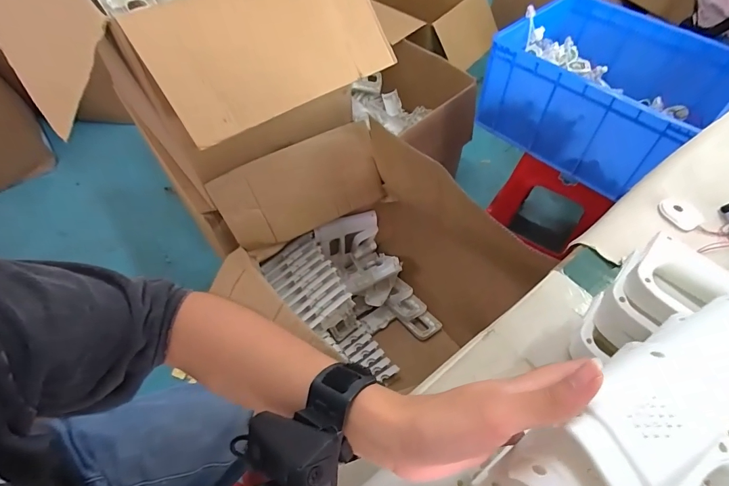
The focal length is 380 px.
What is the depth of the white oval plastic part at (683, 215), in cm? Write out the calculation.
Endpoints: (659, 202), (701, 226)
Actual size ≈ 7.2 cm
Apparent size = √((701 - 659)² + (226 - 202)²) = 48 px
Distance = focal length × actual size / apparent size = 380 × 7.2 / 48 = 57.0 cm
